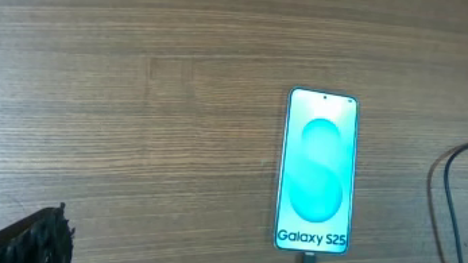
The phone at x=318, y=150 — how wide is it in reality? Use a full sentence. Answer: The width across the phone at x=318, y=150 works out to 0.070 metres.
